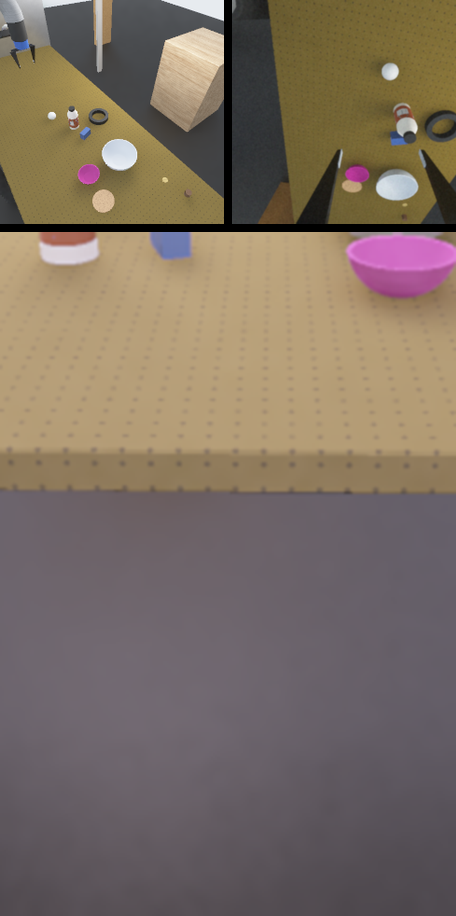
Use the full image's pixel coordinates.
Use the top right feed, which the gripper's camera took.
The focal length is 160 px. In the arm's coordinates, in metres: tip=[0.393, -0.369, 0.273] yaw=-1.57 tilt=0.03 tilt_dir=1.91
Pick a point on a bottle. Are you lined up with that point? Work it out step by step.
Bottle: at (405, 123)
Spot straight below the gripper: (376, 57)
Gap right in the image ~ 0.077 m
Gap up in the image ~ -0.136 m
Image right, in the arm's axes = (cos(yaw), sin(yaw)) = (cos(-1.57), sin(-1.57)) = (0.001, -1.000)
Image up, in the arm's axes = (-sin(yaw), cos(yaw)) = (1.000, 0.001)
Move = gap right * image right + gap up * image up = 0.077 * (0.001, -1.000) + (-0.136) * (1.000, 0.001) = (-0.136, -0.077) m
Goal = tip + move = (0.393, -0.369) + (-0.136, -0.077) = (0.257, -0.446) m
Length of the move = sqrt((-0.136)**2 + (-0.077)**2) = 0.156 m
Lined up (within 0.02 m)? 0.156 >= 0.02, so no
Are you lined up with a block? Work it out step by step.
Block: at (397, 139)
Spot straight below the gripper: (376, 57)
Gap right in the image ~ 0.075 m
Gap up in the image ~ -0.241 m
Image right, in the arm's axes = (cos(yaw), sin(yaw)) = (cos(-1.57), sin(-1.57)) = (0.001, -1.000)
Image up, in the arm's axes = (-sin(yaw), cos(yaw)) = (1.000, 0.001)
Move = gap right * image right + gap up * image up = 0.075 * (0.001, -1.000) + (-0.241) * (1.000, 0.001) = (-0.241, -0.075) m
Goal = tip + move = (0.393, -0.369) + (-0.241, -0.075) = (0.152, -0.444) m
Length of the move = sqrt((-0.241)**2 + (-0.075)**2) = 0.252 m
Lined up (within 0.02 m)? 0.252 >= 0.02, so no
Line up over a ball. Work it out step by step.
Ball: at (390, 71)
Spot straight below the gripper: (376, 57)
Gap right in the image ~ 0.036 m
Gap up in the image ~ -0.022 m
Image right, in the arm's axes = (cos(yaw), sin(yaw)) = (cos(-1.57), sin(-1.57)) = (0.001, -1.000)
Image up, in the arm's axes = (-sin(yaw), cos(yaw)) = (1.000, 0.001)
Move = gap right * image right + gap up * image up = 0.036 * (0.001, -1.000) + (-0.022) * (1.000, 0.001) = (-0.022, -0.036) m
Goal = tip + move = (0.393, -0.369) + (-0.022, -0.036) = (0.371, -0.405) m
Length of the move = sqrt((-0.022)**2 + (-0.036)**2) = 0.042 m
Lined up before the move (within 0.02 m)? 0.042 >= 0.02, so no
